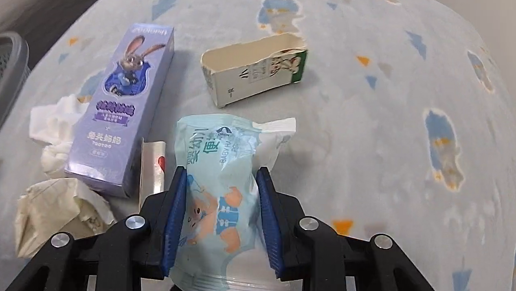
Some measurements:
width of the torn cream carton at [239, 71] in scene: 0.042 meters
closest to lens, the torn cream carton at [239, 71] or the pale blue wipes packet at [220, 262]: The pale blue wipes packet
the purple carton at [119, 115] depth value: 0.164 meters
